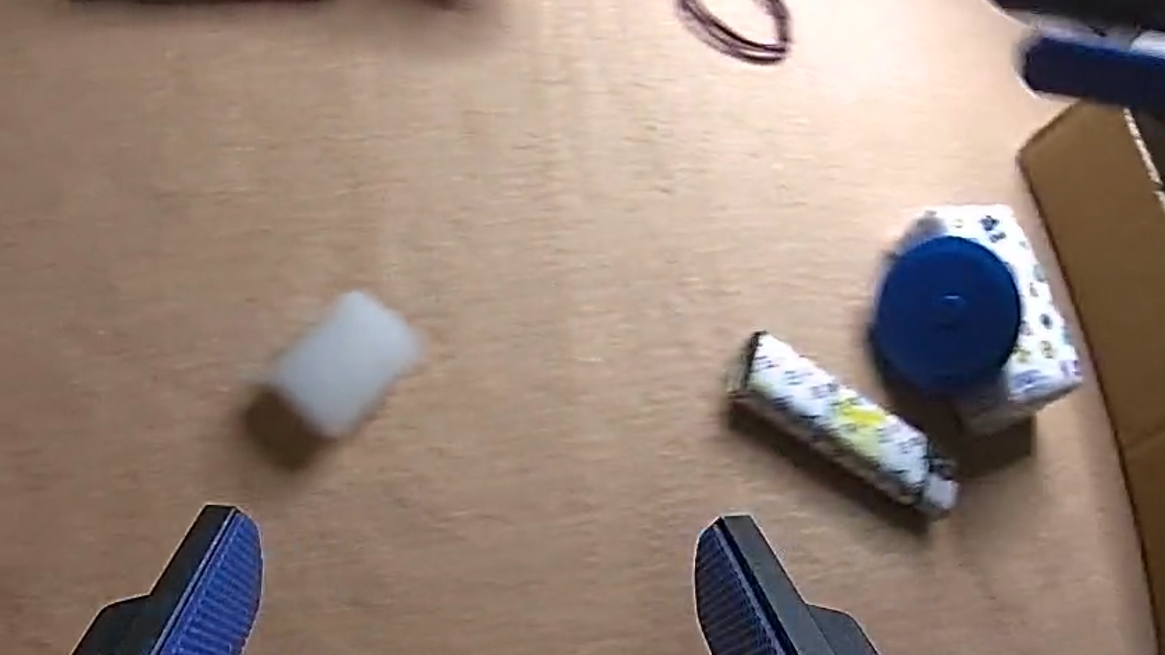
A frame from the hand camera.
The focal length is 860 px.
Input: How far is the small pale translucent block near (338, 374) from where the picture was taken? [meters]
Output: 0.181 m.
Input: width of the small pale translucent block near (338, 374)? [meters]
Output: 0.021 m.
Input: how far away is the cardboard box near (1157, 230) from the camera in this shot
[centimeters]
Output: 26.6 cm.
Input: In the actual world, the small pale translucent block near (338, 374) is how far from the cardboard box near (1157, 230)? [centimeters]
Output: 31.9 cm.
